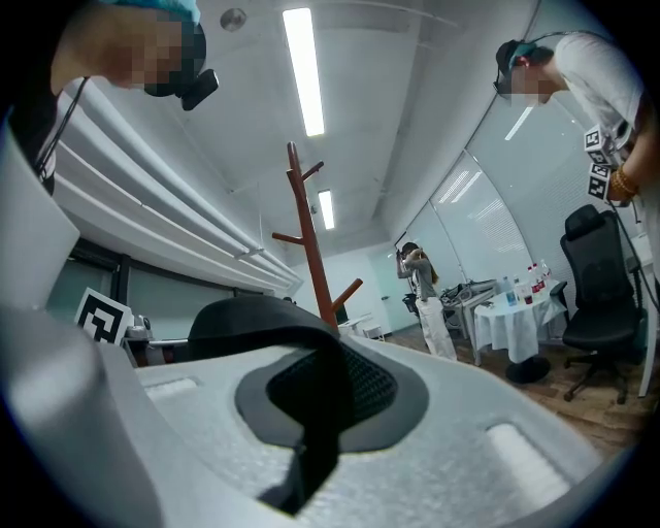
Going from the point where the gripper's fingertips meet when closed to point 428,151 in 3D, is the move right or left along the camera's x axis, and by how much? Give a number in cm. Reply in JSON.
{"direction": "right", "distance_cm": 158.4}

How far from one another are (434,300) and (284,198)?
9.998 ft

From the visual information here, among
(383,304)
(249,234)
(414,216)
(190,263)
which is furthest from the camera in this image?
(383,304)

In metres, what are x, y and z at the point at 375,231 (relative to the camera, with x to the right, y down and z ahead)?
(1.347, -0.898, 4.718)

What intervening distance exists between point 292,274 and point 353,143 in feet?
9.26

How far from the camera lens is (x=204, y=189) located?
1601 mm

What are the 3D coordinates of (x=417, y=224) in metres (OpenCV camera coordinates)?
(1.807, -0.771, 3.056)

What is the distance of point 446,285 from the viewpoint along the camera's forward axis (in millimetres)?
2500

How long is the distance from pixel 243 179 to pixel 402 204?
3305 mm

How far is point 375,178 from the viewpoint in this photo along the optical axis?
3.19m

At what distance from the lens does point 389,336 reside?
3763 millimetres

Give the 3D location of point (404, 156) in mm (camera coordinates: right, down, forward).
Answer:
(1451, -2098, 2636)

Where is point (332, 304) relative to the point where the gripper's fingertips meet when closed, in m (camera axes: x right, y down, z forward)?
(0.007, 0.045, 0.228)

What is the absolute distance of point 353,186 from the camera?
10.718 feet

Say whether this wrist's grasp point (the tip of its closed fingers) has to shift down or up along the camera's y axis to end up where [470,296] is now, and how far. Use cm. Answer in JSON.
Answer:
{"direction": "down", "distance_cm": 38.0}

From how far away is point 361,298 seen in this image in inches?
162.92

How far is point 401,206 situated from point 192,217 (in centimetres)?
381.5

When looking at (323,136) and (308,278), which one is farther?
(308,278)

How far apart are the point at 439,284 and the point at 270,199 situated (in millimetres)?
3700

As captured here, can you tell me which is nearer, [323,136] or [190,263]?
[190,263]

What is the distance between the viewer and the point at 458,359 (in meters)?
1.50

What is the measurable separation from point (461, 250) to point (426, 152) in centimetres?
170.7

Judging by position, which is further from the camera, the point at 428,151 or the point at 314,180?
the point at 314,180

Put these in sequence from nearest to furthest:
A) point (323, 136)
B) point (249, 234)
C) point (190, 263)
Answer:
point (190, 263) → point (323, 136) → point (249, 234)

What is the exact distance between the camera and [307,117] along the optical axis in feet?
4.00

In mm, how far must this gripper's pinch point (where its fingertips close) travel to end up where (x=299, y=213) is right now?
358

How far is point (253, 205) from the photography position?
9.172 feet
